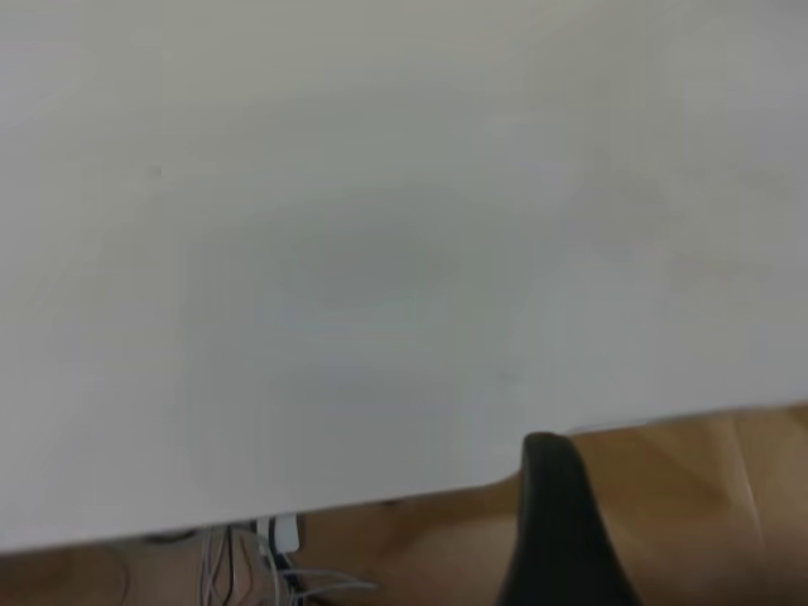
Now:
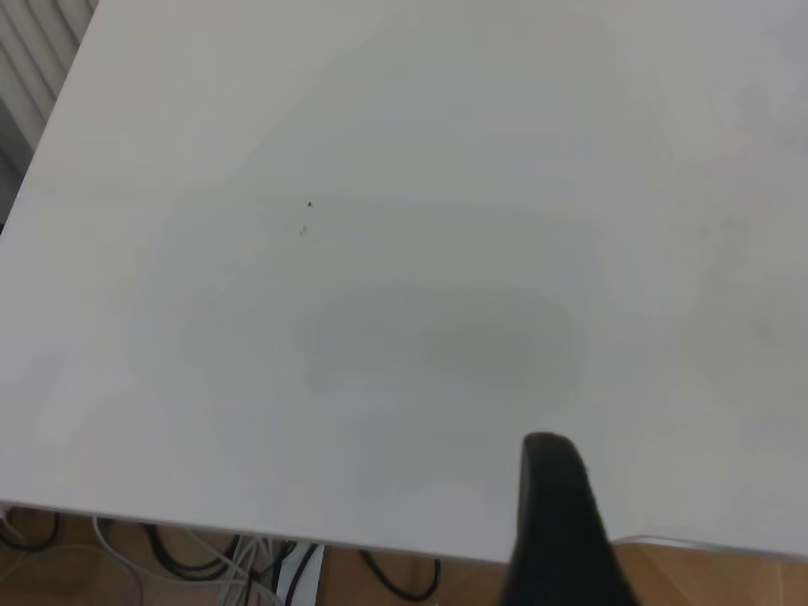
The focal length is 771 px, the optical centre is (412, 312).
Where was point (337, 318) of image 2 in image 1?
[234, 283]
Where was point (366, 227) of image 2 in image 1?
[240, 177]
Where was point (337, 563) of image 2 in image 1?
hidden
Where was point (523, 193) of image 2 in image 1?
[396, 102]
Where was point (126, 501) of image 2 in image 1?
[62, 527]
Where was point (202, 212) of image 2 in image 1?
[56, 200]
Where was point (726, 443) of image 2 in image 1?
[648, 316]
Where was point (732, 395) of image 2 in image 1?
[646, 267]
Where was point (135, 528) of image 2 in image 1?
hidden
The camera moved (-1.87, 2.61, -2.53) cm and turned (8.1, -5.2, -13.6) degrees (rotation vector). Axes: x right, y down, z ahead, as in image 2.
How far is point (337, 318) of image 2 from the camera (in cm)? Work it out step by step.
Match in image 1: (234, 283)
Lens distortion: small
Without the rotation = (234, 283) rotated by (-8.1, 5.2, 13.6) degrees = (304, 359)
Parallax in y = 359 − 318 = 41 px
Pixels from centre = 359 − 312 = 47 px
Depth = (focal length × move down − pixels from centre × move ahead) ÷ parallax = (771 × 2.61 − 47 × (-2.53)) ÷ 41 = (2012.31 − (-118.91)) ÷ 41 = 2131.22 ÷ 41 = 52.0 cm
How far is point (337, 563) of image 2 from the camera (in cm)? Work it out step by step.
Match in image 1: hidden, so can't triangulate
Depth by eye ≈ 123.2 cm
